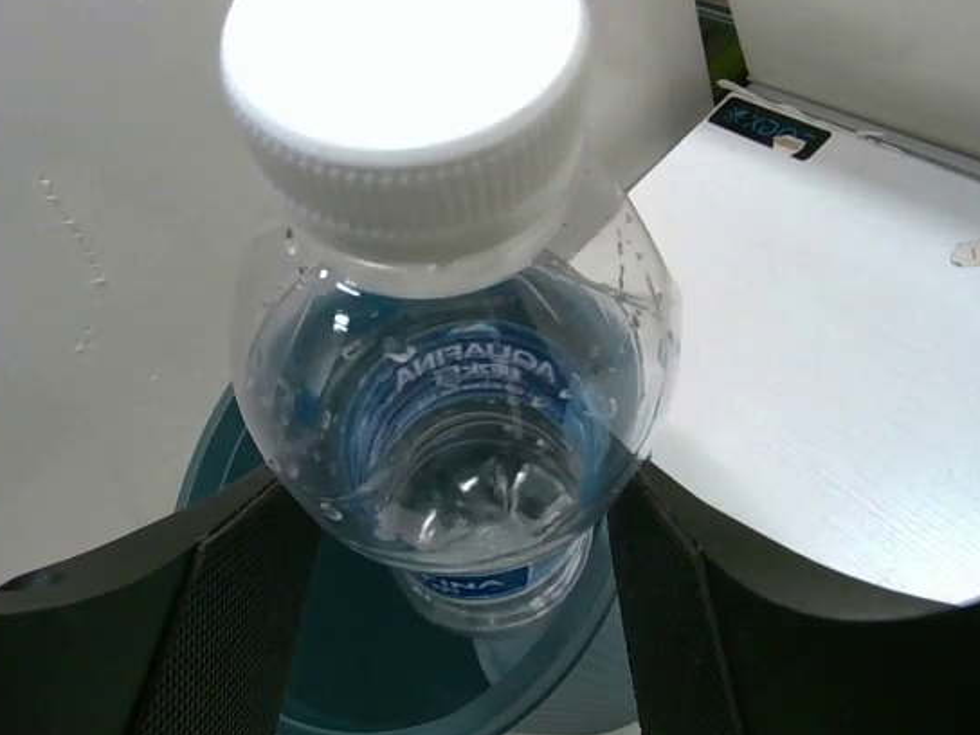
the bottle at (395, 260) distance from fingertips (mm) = 78
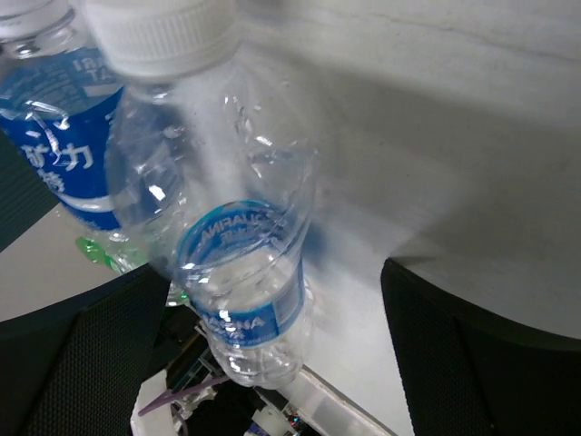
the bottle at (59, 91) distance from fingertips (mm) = 108
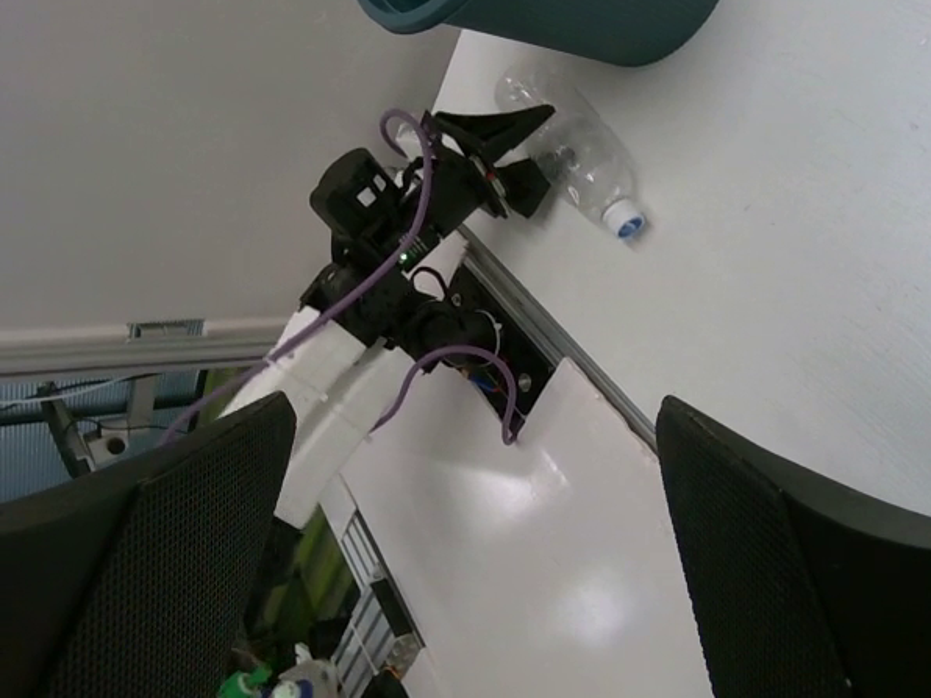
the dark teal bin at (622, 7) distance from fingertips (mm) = 396
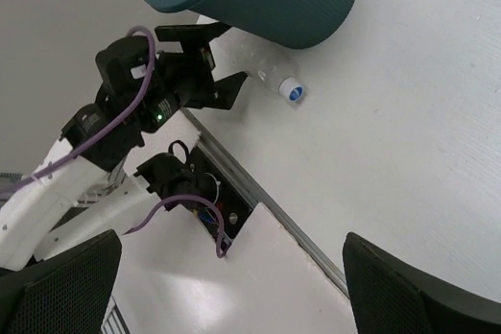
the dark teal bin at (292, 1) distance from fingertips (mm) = 406
